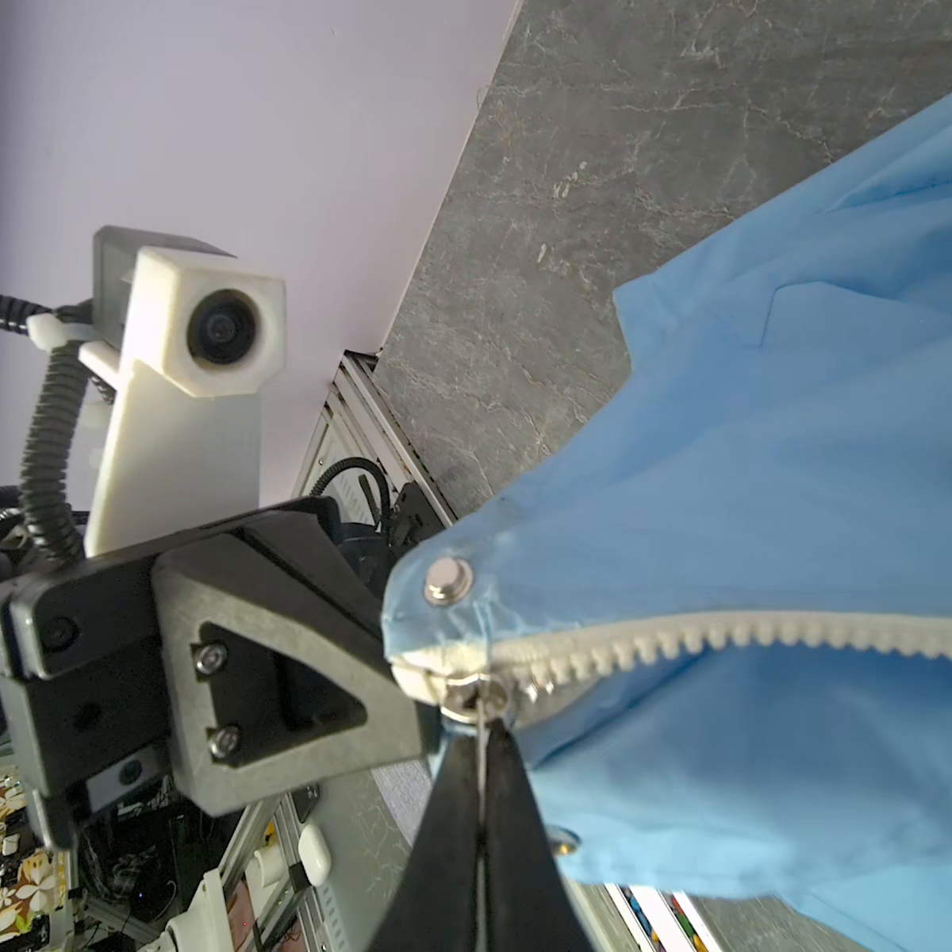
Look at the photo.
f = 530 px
**Where's the white zipper seen at column 541, row 666 relative to you, gripper frame, all three ways (inches)? Use signs: + is right and up and forward.**
+0.5, +0.6, +0.2

